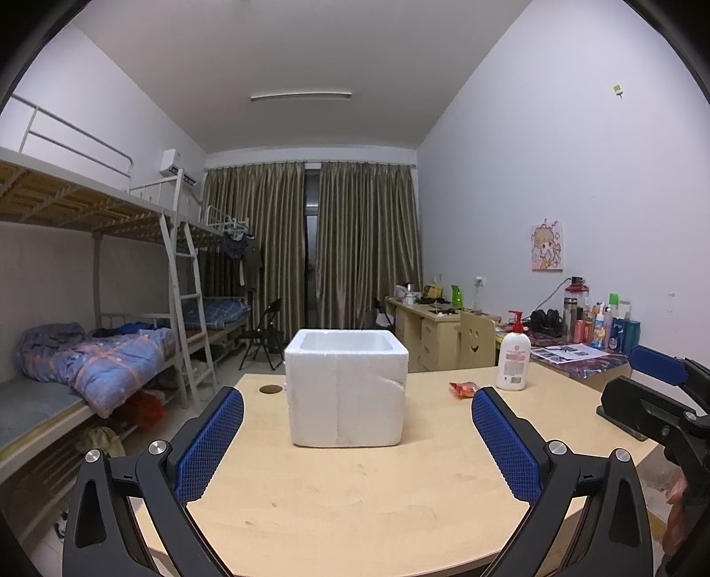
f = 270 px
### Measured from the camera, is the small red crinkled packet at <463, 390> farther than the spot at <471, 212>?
Nope

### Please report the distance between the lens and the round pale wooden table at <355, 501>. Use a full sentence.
The z-distance from the camera to the round pale wooden table at <355, 501> is 271 millimetres.

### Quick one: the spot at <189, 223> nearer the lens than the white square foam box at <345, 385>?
Nope

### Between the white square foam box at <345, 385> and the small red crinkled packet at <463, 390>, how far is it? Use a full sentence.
The distance separating the small red crinkled packet at <463, 390> and the white square foam box at <345, 385> is roughly 320 millimetres.

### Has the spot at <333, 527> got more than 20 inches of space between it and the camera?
Nope

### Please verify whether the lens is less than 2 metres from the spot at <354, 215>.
Nope

